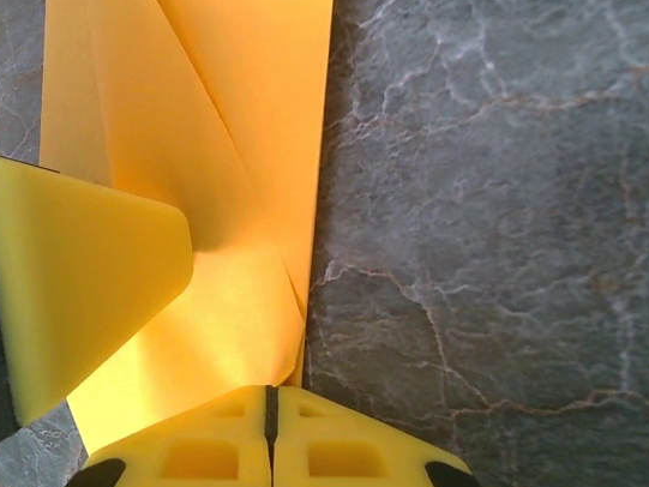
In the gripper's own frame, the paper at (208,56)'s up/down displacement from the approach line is 0.064 m up.
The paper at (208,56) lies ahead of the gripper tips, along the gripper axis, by 0.026 m.
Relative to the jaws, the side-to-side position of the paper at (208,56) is 0.013 m to the left.
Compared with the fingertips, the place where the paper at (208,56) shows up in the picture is higher.
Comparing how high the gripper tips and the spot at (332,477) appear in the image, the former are higher.
